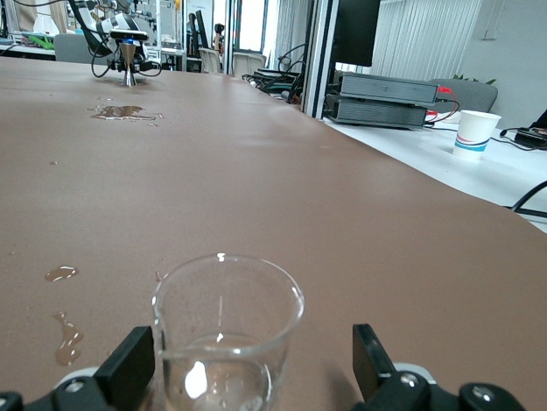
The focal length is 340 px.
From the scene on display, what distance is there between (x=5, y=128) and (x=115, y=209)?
329 millimetres

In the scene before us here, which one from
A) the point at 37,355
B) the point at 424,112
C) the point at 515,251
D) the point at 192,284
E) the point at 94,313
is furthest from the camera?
the point at 424,112

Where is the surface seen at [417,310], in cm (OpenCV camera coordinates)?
(9.0, 6.6, 21.0)

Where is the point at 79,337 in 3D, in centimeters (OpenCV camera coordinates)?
(-9.6, 6.5, 16.6)

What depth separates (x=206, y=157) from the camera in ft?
1.49

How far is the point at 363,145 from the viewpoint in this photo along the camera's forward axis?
61.3 cm

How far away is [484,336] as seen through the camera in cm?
19.5

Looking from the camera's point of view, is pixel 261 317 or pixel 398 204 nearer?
pixel 261 317

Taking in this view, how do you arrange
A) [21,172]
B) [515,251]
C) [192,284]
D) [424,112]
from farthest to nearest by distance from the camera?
[424,112]
[21,172]
[515,251]
[192,284]

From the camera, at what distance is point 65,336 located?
166 millimetres

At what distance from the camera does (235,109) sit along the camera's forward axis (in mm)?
827

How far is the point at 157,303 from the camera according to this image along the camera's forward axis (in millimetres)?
191

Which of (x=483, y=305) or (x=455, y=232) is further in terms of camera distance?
(x=455, y=232)

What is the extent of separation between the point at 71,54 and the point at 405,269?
279.7 centimetres

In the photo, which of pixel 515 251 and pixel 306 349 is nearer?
pixel 306 349

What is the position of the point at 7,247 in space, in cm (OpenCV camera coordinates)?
(-17.9, 2.8, 22.7)

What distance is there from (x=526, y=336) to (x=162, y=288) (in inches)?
8.60

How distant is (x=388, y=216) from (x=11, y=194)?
349 millimetres

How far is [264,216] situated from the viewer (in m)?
0.31

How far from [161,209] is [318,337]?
0.18m

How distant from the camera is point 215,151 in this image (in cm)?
48.4

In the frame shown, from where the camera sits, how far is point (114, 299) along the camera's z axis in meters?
0.19

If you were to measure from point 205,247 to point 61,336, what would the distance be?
0.11 metres
